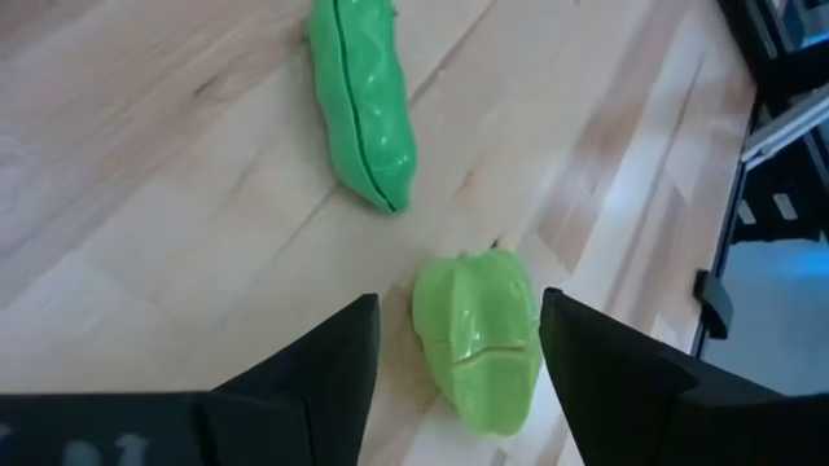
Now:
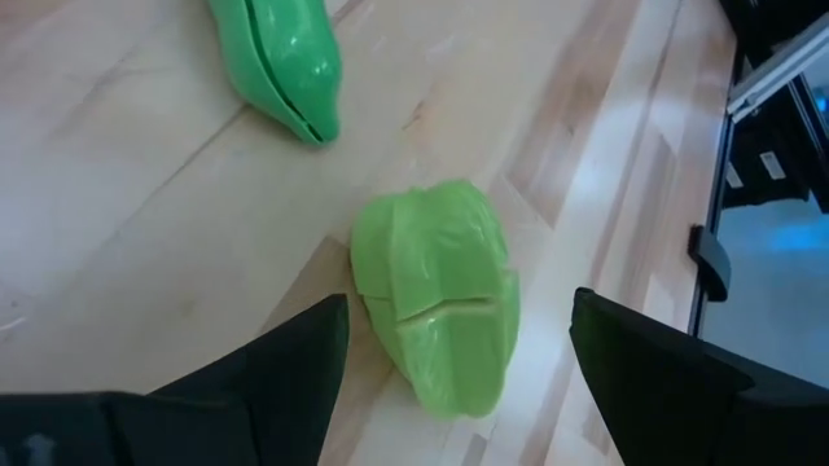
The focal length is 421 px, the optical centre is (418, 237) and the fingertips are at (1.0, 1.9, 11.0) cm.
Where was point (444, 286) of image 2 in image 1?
[488, 336]
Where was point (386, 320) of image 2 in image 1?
[441, 358]
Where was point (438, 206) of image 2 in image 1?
[487, 274]
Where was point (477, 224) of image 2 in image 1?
[516, 290]
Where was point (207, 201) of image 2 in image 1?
[312, 258]
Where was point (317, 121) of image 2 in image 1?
[395, 199]
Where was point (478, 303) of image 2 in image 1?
[513, 351]
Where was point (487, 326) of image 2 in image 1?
[519, 369]
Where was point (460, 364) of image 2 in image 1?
[496, 396]
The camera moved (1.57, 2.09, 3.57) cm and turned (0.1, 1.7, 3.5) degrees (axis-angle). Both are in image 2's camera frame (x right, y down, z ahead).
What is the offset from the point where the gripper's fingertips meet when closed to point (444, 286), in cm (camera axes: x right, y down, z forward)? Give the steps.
In image 1: (488, 336)
Lens distortion: small
Corrected for the turn = (488, 336) rotated by (-0.1, -1.7, -3.5) degrees = (481, 332)
Shift in y = 332 − 286 = 46 px
Pixels from centre = 332 − 237 = 95 px
Depth = (focal length × move down − pixels from centre × move ahead) ÷ shift = (421 × 2.09 − 95 × 3.57) ÷ 46 = (879.89 − 339.15) ÷ 46 = 540.74 ÷ 46 = 11.8 cm
Right of the camera = (x − centre x) × depth ÷ focal length = (444 − 418) × 11.8 ÷ 421 = 0.7 cm
Down from the camera = (y − centre y) × depth ÷ focal length = (286 − 237) × 11.8 ÷ 421 = 1.4 cm
From the fingertips = (right, down, depth) − fingertips = (0.7, 1.4, 11.8) − (1.0, 1.9, 11.0) = (-0.3, -0.5, 0.8) cm
Would the fingertips close on that exact spot? maybe
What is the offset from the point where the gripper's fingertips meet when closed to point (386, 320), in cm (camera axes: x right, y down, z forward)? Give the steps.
In image 1: (441, 358)
Lens distortion: small
Corrected for the turn = (441, 358) rotated by (-0.1, -1.7, -3.5) degrees = (436, 357)
Shift in x = 436 − 386 = 50 px
Pixels from centre = 436 − 418 = 18 px
Depth = (focal length × move right − pixels from centre × move ahead) ÷ shift = (421 × 1.57 − 18 × 3.57) ÷ 50 = (660.97 − 64.26) ÷ 50 = 596.71 ÷ 50 = 11.9 cm
Right of the camera = (x − centre x) × depth ÷ focal length = (386 − 418) × 11.9 ÷ 421 = -0.9 cm
Down from the camera = (y − centre y) × depth ÷ focal length = (320 − 237) × 11.9 ÷ 421 = 2.3 cm
From the fingertips = (right, down, depth) − fingertips = (-0.9, 2.3, 11.9) − (1.0, 1.9, 11.0) = (-1.9, 0.4, 0.9) cm
Would the fingertips close on that exact spot? maybe
